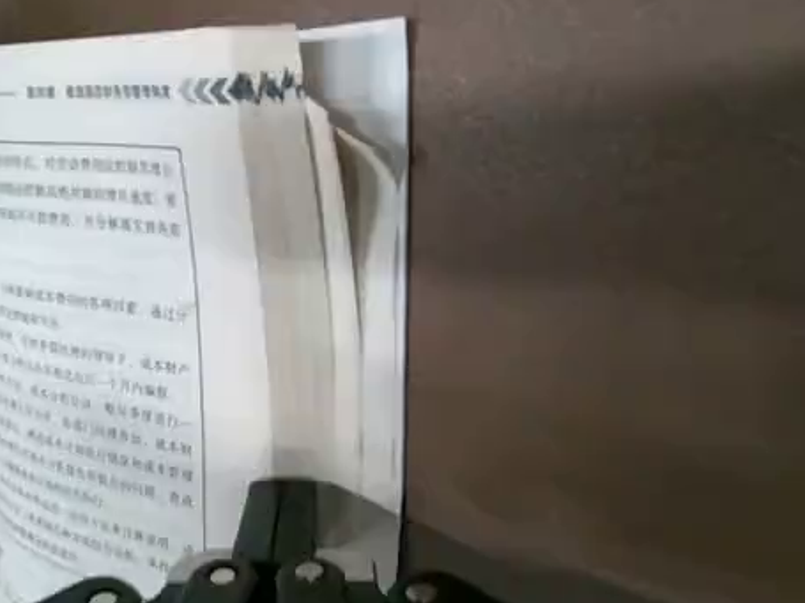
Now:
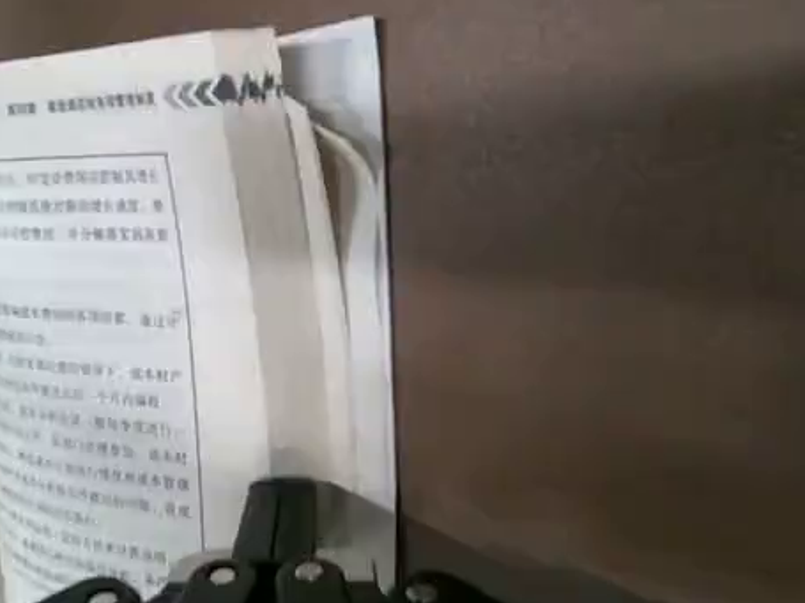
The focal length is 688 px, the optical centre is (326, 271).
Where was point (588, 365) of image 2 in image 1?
[599, 365]
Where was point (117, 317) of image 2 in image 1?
[129, 307]
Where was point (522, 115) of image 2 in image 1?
[538, 119]
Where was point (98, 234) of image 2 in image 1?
[112, 223]
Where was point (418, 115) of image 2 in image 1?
[435, 118]
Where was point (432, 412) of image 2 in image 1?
[443, 411]
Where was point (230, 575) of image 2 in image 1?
on the gripper
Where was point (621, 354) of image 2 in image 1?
[632, 355]
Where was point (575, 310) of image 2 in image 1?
[587, 311]
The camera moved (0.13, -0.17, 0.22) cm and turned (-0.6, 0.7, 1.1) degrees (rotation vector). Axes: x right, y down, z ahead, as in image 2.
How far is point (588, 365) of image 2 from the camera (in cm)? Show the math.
In image 1: (599, 365)
Lens distortion: small
Corrected for the turn = (599, 365) rotated by (0.6, -0.7, -1.1) degrees = (591, 352)
Shift in y = 352 - 365 = -13 px
Pixels from centre = 352 - 271 = 81 px
Depth = (focal length · move down - pixels from centre · move ahead) / shift = (688 · (-0.17) - 81 · 0.22) / (-13) = (-116.96 - 17.82) / (-13) = -134.78 / (-13) = 10.4 cm
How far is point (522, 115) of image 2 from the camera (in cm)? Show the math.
In image 1: (538, 119)
Lens distortion: small
Corrected for the turn = (538, 119) rotated by (0.6, -0.7, -1.1) degrees = (526, 108)
Shift in y = 108 - 115 = -7 px, too small to triangulate
Estimated depth ≈ 10.7 cm
